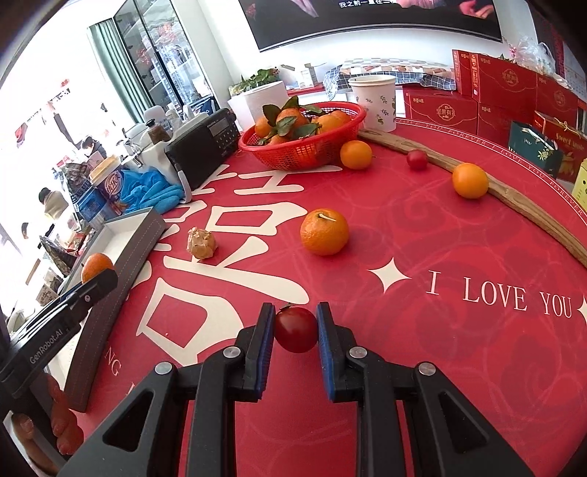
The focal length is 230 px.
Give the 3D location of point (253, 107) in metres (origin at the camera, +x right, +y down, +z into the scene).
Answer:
(-0.075, -0.251, 0.335)

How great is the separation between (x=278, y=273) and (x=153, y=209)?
203 millimetres

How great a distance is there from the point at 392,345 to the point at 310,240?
0.285 feet

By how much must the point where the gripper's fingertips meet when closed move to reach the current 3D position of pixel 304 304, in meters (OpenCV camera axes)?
(0.005, -0.001, 0.018)

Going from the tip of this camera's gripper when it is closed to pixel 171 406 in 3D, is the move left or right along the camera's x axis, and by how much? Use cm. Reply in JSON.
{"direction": "left", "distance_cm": 3.9}

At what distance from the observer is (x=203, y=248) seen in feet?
0.631

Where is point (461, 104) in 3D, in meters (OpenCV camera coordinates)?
(0.852, -0.754, 0.744)

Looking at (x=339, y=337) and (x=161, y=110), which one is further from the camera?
(x=161, y=110)

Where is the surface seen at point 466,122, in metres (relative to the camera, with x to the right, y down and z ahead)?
(0.904, -0.682, 0.794)

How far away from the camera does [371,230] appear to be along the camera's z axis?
171mm

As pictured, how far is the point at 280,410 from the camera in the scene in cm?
10.5

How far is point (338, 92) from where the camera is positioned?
1147mm

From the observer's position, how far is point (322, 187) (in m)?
0.228

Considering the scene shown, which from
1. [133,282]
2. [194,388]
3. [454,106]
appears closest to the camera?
[194,388]

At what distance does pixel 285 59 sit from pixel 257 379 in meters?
2.010

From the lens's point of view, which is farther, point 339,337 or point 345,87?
point 345,87

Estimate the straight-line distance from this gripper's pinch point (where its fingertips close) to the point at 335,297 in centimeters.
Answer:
3.0

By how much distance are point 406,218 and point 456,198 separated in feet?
0.199

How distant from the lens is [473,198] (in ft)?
0.499

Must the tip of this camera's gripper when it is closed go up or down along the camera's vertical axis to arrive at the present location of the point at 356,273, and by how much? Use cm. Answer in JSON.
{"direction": "up", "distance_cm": 2.1}

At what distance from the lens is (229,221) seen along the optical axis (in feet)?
0.780

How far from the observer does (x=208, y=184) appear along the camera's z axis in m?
0.329

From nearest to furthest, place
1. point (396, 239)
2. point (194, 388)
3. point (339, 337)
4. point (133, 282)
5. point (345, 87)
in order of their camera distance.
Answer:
point (194, 388), point (339, 337), point (396, 239), point (133, 282), point (345, 87)

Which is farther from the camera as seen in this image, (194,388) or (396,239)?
(396,239)

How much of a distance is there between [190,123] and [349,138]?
278mm

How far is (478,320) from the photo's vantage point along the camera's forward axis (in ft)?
0.327

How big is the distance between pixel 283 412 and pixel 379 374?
7.4cm
